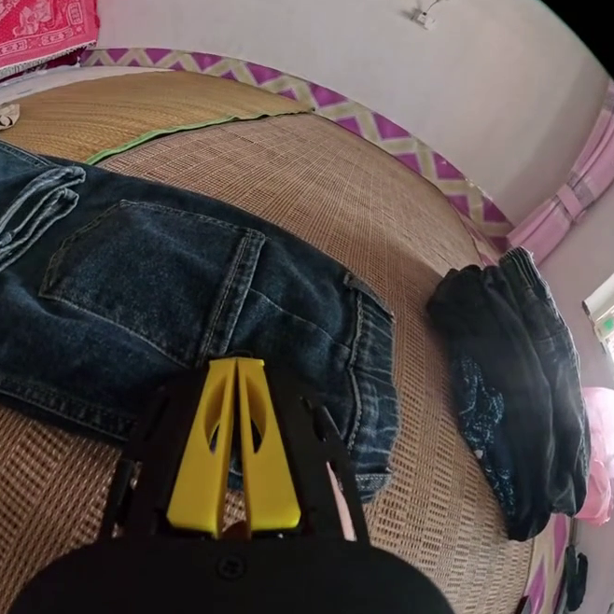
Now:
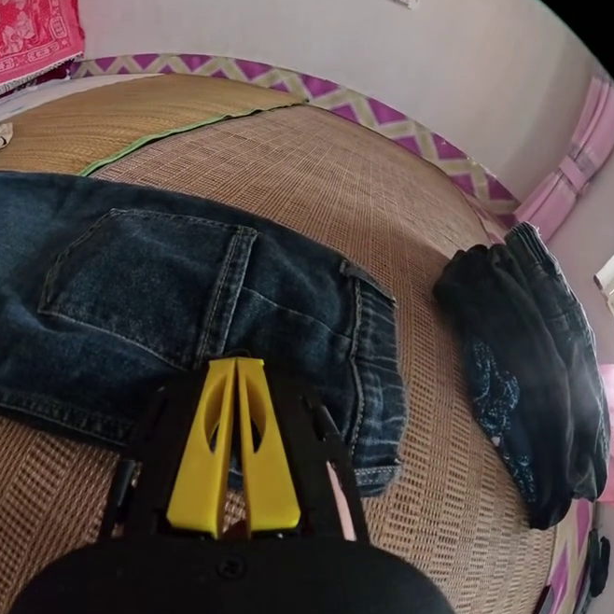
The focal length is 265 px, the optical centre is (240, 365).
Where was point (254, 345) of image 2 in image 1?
[256, 347]
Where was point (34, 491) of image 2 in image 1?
[23, 483]
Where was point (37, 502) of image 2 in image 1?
[26, 495]
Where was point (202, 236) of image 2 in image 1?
[212, 235]
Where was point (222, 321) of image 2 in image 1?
[227, 321]
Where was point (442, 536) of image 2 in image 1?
[426, 542]
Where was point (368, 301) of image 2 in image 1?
[368, 314]
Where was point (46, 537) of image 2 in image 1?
[34, 532]
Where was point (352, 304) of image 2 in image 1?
[353, 316]
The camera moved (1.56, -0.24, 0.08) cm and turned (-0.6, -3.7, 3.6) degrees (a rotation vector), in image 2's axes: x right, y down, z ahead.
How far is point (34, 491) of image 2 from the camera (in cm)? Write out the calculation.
In image 1: (23, 483)
Lens distortion: too large to triangulate
Depth by eye ≈ 16.2 cm
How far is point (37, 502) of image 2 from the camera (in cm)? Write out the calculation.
In image 1: (26, 495)
Lens distortion: too large to triangulate
Depth by eye ≈ 15.8 cm
